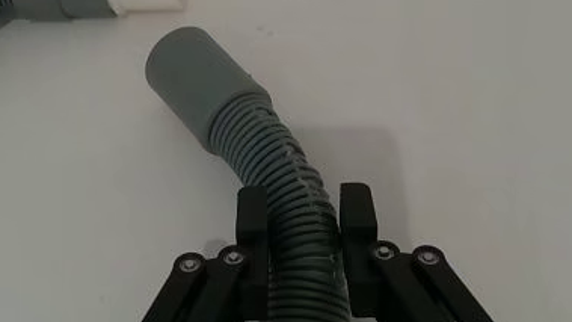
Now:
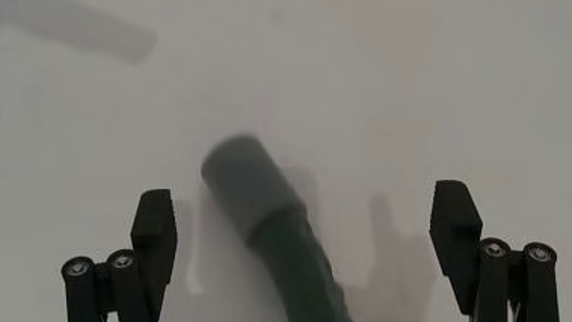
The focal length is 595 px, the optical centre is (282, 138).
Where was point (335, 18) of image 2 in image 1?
out of view
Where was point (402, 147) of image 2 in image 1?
[553, 118]
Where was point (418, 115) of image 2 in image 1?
[571, 76]
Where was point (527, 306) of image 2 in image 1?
on the gripper
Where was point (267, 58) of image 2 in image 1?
[367, 12]
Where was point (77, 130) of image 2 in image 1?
[137, 112]
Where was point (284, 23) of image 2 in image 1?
out of view
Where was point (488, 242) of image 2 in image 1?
on the gripper
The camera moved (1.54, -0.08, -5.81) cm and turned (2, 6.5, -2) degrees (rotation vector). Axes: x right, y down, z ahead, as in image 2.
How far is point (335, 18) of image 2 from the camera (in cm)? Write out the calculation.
Match in image 1: out of view, so can't triangulate
Depth: about 31.7 cm
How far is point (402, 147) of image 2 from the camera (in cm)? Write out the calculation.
Match in image 1: (553, 118)
Lens distortion: small
With the camera's turn undone = (553, 118) rotated by (-2, -6.5, 2) degrees = (475, 147)
Disparity in x = 475 - 402 = 73 px
Pixels from centre = 475 - 282 = 193 px
Depth = (focal length * move right - pixels from centre * move ahead) / disparity = (595 * 1.54 - 193 * (-5.81)) / 73 = (916.3 - (-1121.33)) / 73 = 2037.63 / 73 = 27.9 cm
